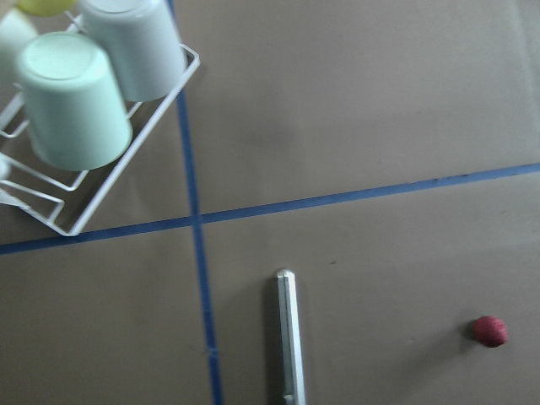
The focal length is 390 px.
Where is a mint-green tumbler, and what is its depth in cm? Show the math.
Pixel: (81, 130)
Endpoints: (58, 32), (89, 168)
Size in the image = √((89 - 58)² + (168 - 32)²) = 139 px
True size ≈ 10.0 cm
Depth = focal length · true size / size in the image = 390 · 10.0 / 139 = 28.1 cm
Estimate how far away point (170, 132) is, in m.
0.416
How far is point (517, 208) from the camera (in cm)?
43.2
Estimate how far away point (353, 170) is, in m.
0.425
